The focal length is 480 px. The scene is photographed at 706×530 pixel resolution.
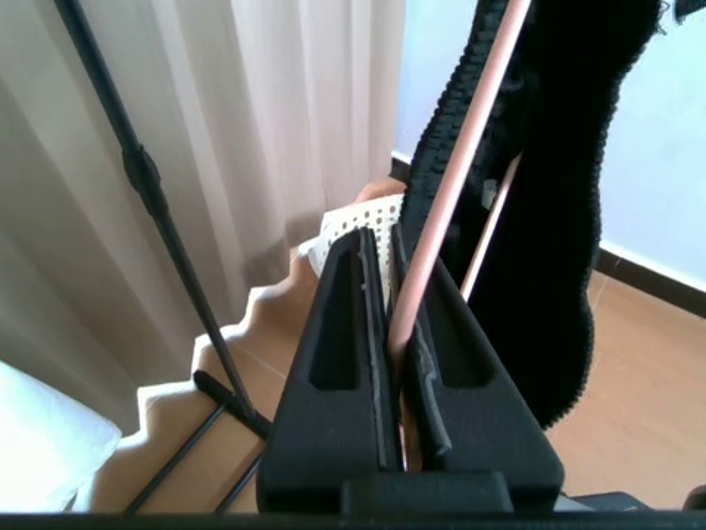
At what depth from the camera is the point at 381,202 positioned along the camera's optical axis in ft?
4.04

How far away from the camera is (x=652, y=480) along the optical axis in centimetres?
107.6

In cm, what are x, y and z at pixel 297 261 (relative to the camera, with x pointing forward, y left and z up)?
(139.4, 16.1, 1.2)

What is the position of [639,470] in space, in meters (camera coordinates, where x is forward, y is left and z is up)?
(1.091, -0.653, -0.469)

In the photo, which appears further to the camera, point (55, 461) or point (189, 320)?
point (189, 320)

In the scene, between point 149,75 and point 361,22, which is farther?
point 361,22

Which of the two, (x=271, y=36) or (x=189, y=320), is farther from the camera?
(x=189, y=320)

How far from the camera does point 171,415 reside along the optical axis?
1.21 meters

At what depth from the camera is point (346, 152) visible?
135.5cm

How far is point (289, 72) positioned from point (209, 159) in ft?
0.78

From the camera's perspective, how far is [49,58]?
2.030 ft

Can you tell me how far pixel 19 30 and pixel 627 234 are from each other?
143.2 centimetres

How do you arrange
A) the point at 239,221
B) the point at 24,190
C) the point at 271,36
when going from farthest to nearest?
the point at 239,221, the point at 271,36, the point at 24,190

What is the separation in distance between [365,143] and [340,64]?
0.36m

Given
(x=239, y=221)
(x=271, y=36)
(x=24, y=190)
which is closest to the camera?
(x=24, y=190)

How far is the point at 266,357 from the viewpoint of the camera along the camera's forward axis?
4.281 ft

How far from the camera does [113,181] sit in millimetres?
788

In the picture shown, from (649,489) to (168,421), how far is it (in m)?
1.14

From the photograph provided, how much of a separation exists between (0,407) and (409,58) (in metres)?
1.25

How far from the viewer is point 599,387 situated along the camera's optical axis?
1.23 m

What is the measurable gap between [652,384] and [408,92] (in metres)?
1.05

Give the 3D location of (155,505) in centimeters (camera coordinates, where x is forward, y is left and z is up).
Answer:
(106.7, 44.8, -54.5)

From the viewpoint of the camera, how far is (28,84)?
62.0 centimetres
